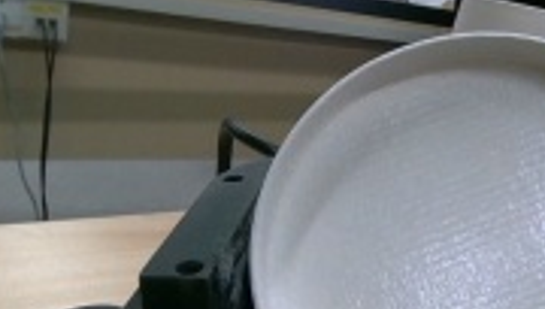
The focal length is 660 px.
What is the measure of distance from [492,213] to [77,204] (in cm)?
225.6

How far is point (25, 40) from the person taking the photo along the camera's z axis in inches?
58.04

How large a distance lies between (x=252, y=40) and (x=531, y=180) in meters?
1.627

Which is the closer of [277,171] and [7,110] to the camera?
[277,171]

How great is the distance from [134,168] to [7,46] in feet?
3.864

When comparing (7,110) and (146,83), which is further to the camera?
(146,83)

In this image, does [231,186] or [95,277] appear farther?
[95,277]

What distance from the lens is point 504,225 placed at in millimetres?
83

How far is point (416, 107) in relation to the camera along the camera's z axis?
89mm

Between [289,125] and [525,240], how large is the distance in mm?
1723

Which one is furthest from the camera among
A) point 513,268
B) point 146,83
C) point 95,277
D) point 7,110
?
point 146,83

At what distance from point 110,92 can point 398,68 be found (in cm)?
154.3

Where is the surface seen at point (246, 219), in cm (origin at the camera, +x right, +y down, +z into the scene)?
(-0.3, 0.9, 9.1)

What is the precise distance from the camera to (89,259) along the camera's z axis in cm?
43.7

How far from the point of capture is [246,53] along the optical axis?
169.2 cm

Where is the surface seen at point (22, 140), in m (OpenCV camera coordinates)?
(-0.516, -0.025, 1.530)

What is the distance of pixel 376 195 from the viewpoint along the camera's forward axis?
0.087 m

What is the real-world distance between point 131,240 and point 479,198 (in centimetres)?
40.6

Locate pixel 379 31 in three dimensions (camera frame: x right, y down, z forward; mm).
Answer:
(291, -328, 1765)

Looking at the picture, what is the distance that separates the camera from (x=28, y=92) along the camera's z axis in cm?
150.4

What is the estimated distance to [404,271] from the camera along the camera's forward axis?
0.273 feet

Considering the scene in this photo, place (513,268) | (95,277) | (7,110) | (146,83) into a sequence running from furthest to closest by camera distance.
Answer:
(146,83) → (7,110) → (95,277) → (513,268)

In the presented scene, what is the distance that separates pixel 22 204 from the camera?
1749mm
